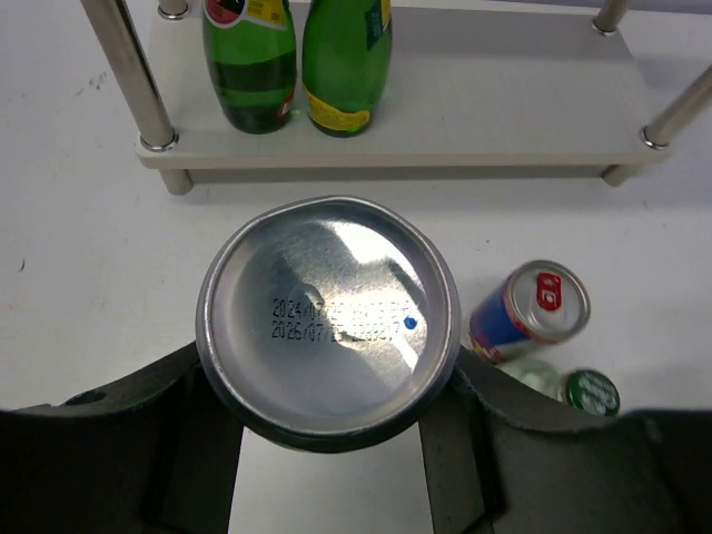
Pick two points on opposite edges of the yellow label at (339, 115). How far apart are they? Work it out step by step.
Physical size ≈ 4.8 cm
Edges: (308, 104), (363, 125)
Apparent size = √((363 - 308)² + (125 - 104)²) = 59 px
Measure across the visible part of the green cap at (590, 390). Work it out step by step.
Physical size ≈ 2.7 cm
Edges: (564, 382), (619, 400)
Apparent size = √((619 - 564)² + (400 - 382)²) = 58 px
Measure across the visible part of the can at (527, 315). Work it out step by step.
Physical size ≈ 4.7 cm
Edges: (512, 273), (539, 347)
Apparent size = √((539 - 512)² + (347 - 273)²) = 79 px
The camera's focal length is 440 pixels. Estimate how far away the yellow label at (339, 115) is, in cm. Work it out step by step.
Distance from the camera = focal length · physical size / apparent size = 440 · 4.8 / 59 = 35.8 cm
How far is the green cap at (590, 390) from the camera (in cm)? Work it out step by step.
Distance from the camera = focal length · physical size / apparent size = 440 · 2.7 / 58 = 20.5 cm
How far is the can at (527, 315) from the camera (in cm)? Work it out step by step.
Distance from the camera = focal length · physical size / apparent size = 440 · 4.7 / 79 = 26.2 cm
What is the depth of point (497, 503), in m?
0.066
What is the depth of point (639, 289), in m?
0.425
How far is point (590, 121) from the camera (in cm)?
42.0
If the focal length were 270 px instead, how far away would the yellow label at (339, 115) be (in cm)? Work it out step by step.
Distance from the camera = focal length · physical size / apparent size = 270 · 4.8 / 59 = 22.0 cm
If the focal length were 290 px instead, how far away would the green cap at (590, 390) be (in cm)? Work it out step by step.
Distance from the camera = focal length · physical size / apparent size = 290 · 2.7 / 58 = 13.5 cm
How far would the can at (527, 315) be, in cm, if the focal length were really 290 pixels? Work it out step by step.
Distance from the camera = focal length · physical size / apparent size = 290 · 4.7 / 79 = 17.3 cm
